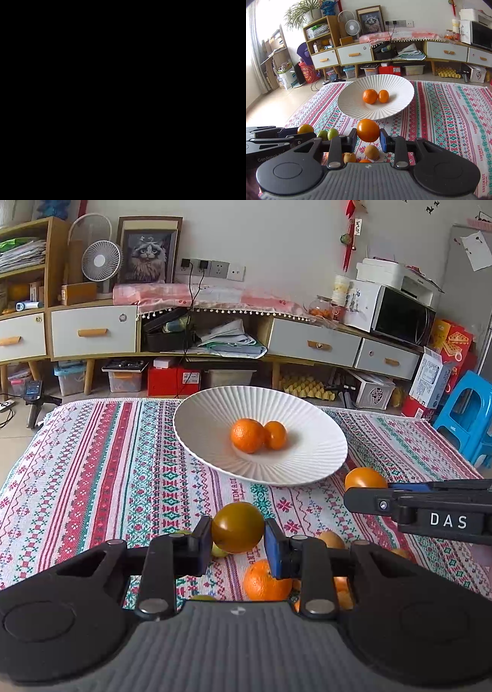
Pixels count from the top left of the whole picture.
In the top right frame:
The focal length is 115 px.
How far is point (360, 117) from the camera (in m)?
0.186
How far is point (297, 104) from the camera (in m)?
0.915
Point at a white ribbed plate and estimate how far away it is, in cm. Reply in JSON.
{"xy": [353, 98], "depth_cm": 25.4}
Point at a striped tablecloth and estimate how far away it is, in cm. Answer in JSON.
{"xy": [453, 116], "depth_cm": 17.0}
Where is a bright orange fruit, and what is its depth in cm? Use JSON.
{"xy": [368, 130], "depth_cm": 10.8}
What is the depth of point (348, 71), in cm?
96.7
